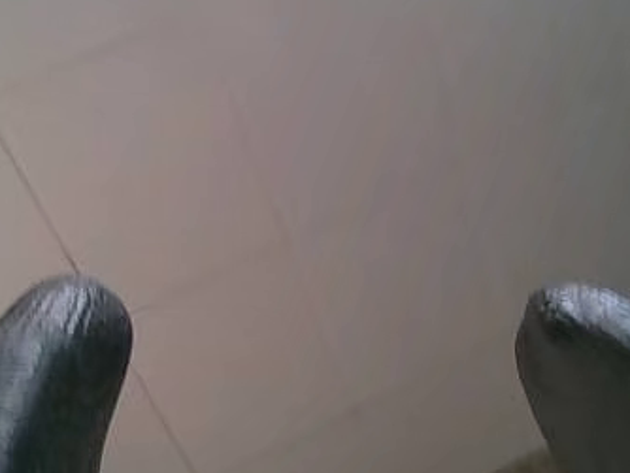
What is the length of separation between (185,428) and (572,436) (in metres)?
0.746

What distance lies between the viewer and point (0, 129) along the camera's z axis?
0.599 metres

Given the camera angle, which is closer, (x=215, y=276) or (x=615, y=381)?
(x=615, y=381)

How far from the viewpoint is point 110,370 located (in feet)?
0.301

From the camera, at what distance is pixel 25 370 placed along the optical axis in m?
0.072

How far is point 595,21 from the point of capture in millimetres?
789

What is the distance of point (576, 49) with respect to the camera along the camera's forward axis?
2.590ft

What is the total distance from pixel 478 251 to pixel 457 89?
0.180 m

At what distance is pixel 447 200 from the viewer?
798 millimetres

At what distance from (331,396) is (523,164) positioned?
322 mm

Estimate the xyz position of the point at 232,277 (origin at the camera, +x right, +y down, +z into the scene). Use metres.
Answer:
(-0.080, 0.040, 0.747)

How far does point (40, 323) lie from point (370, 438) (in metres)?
0.847

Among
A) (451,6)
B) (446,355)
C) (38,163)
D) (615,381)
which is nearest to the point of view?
(615,381)

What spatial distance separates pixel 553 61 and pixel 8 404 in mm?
792

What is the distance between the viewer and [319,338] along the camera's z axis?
810mm

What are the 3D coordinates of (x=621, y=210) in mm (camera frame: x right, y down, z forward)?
(344, -30, 878)

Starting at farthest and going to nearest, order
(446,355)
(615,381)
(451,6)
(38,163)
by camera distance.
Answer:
(446,355)
(451,6)
(38,163)
(615,381)

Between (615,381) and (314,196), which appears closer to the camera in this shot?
(615,381)

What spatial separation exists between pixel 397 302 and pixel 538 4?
0.333 meters

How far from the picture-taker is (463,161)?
31.02 inches

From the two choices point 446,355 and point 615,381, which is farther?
point 446,355

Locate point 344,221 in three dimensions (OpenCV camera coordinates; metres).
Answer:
(0.029, -0.015, 0.766)

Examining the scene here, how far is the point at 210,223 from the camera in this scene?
71.4cm
